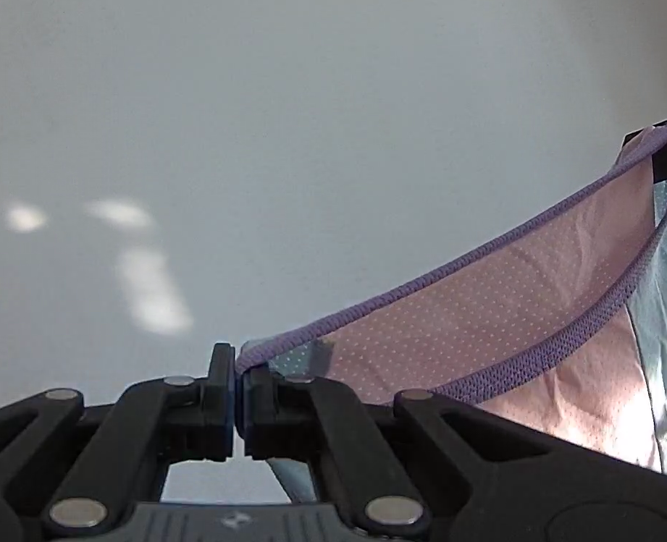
depth to the spot at [28, 315] (cm) ... 62
the spot at [410, 76] depth from viewpoint (cm) ... 77
the spot at [381, 358] depth value (cm) ... 15
the spot at [121, 272]-the spot at [505, 128] closer to camera ... spot at [121, 272]
real distance the spot at [410, 76] to the spot at [505, 128] (cm) ... 17
the spot at [98, 66] camera depth (cm) ... 66
